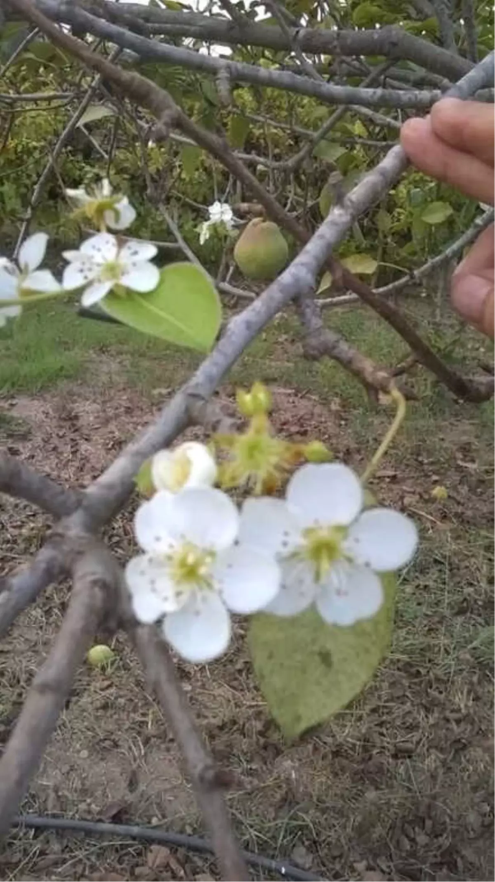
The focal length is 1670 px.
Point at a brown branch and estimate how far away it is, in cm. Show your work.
Pixel: (342, 352)
Endpoints: (298, 309), (411, 398)
Size in pixels = √((411 − 298)² + (398 − 309)²) = 144 px
Physical size ≈ 3.6 cm
Depth = focal length × physical size / size in pixels = 1670 × 3.6 / 144 = 41.8 cm
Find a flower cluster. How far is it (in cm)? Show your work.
Pixel: (258, 549)
Endpoints: (128, 562), (417, 538)
Size in pixels = √((417 − 128)² + (562 − 538)²) = 290 px
Physical size ≈ 6.1 cm
Depth = focal length × physical size / size in pixels = 1670 × 6.1 / 290 = 35.1 cm
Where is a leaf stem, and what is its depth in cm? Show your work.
Pixel: (387, 435)
Endpoints: (364, 483), (402, 395)
Size in pixels = √((402 − 364)² + (483 − 395)²) = 96 px
Physical size ≈ 2.2 cm
Depth = focal length × physical size / size in pixels = 1670 × 2.2 / 96 = 38.3 cm
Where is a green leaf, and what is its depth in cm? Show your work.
Pixel: (317, 661)
Endpoints: (264, 693), (393, 615)
Size in pixels = √((393 − 264)² + (693 − 615)²) = 151 px
Physical size ≈ 3.3 cm
Depth = focal length × physical size / size in pixels = 1670 × 3.3 / 151 = 36.5 cm
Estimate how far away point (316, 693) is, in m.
0.37
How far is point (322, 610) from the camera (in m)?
0.36
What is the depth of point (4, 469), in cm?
35.9
